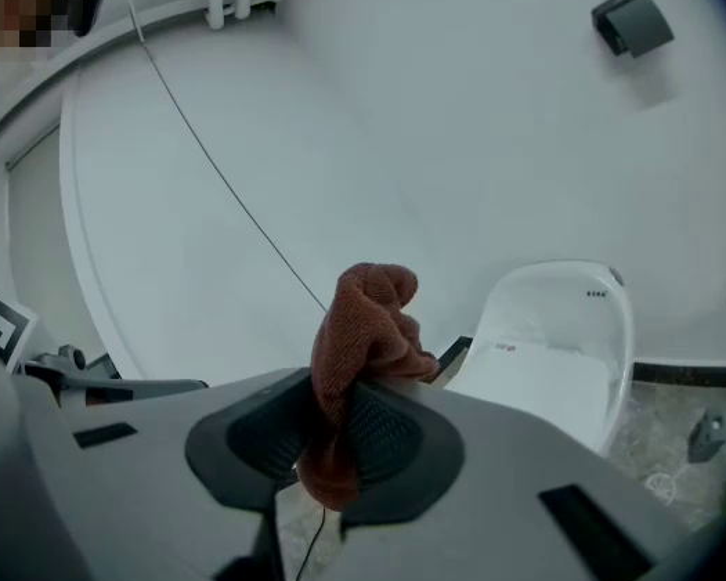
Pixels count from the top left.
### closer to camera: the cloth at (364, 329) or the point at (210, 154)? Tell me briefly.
The cloth at (364, 329) is nearer.

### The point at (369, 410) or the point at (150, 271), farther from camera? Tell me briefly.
The point at (150, 271).

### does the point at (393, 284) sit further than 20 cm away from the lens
nope

